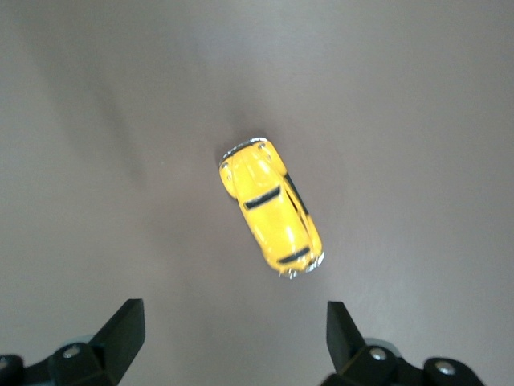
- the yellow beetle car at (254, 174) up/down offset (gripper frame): up: 6.7 centimeters
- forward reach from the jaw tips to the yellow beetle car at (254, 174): 6.2 centimeters
